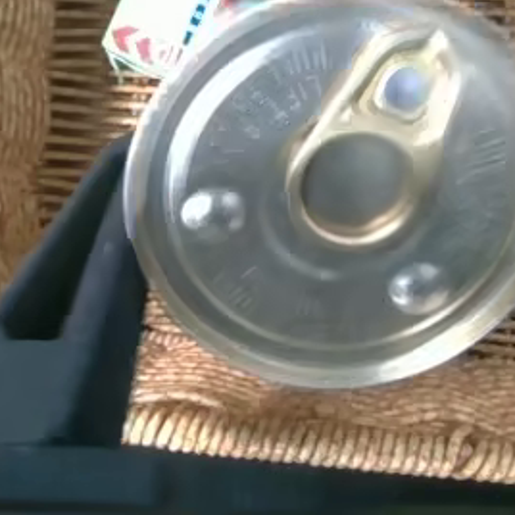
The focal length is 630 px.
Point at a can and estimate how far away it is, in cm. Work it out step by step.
Pixel: (344, 183)
Opposite edges: (255, 6), (434, 365)
Size in the image = sqrt((434 - 255)^2 + (365 - 6)^2) = 401 px
True size ≈ 6.3 cm
Depth = focal length * true size / size in the image = 630 * 6.3 / 401 = 9.9 cm
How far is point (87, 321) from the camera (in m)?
0.082
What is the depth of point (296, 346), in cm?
10.1
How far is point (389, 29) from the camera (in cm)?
8.8
